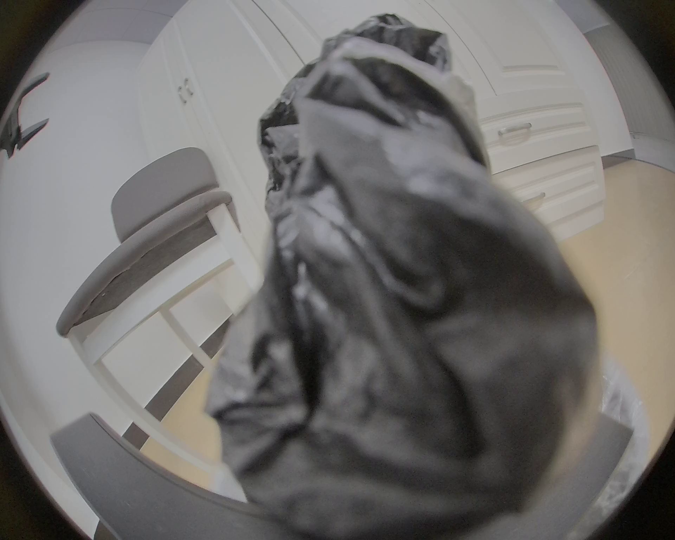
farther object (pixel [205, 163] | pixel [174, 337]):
Pixel [174, 337]
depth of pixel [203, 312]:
0.853m
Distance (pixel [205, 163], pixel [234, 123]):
0.158m
